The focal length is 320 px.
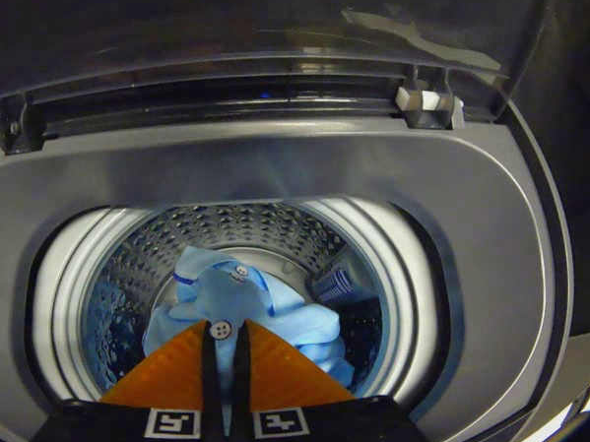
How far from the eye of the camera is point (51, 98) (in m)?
0.13

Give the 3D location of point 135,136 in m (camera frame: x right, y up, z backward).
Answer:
(-0.081, 0.050, -0.145)

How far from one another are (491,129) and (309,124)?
0.12m

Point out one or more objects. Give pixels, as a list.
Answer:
- washing machine [241,164]

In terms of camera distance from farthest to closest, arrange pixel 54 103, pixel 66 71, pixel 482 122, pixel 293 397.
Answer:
1. pixel 482 122
2. pixel 54 103
3. pixel 66 71
4. pixel 293 397

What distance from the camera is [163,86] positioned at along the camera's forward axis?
143 millimetres

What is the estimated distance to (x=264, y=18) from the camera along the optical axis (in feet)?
0.37

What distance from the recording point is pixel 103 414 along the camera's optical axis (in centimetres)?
5.8

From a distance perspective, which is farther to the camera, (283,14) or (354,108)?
(354,108)

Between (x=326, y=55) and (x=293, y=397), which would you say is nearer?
(x=293, y=397)

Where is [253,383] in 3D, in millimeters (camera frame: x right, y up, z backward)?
(-11, -62, -94)

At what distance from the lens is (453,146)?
0.17 m

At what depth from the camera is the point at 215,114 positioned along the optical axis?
0.519 feet

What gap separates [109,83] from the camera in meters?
0.13

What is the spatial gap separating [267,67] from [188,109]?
0.05 metres

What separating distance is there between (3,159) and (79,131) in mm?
55

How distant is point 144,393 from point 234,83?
16.3 cm

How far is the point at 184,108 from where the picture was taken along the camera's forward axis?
0.16 metres
